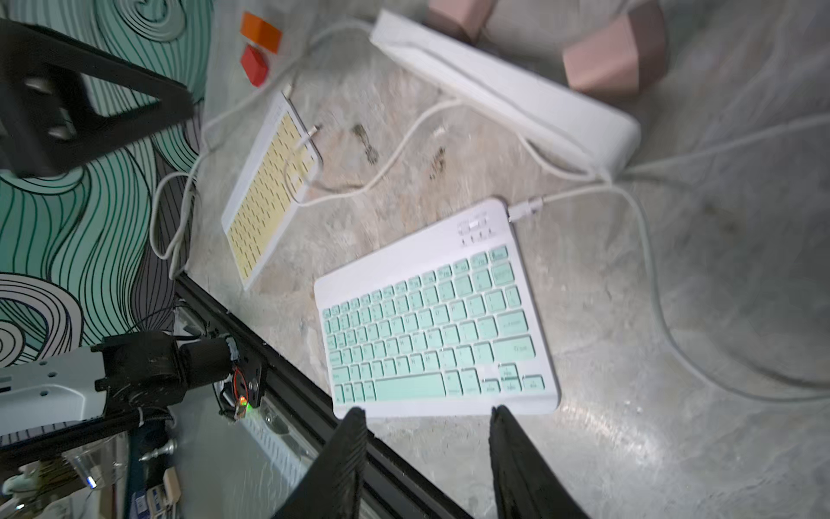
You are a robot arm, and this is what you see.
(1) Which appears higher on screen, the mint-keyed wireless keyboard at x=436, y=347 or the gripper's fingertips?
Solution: the mint-keyed wireless keyboard at x=436, y=347
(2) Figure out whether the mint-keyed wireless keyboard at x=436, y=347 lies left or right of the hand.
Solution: right
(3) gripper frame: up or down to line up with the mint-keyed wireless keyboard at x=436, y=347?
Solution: down
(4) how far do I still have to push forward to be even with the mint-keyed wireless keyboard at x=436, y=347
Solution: roughly 0.132 m
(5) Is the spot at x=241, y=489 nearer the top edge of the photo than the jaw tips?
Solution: no
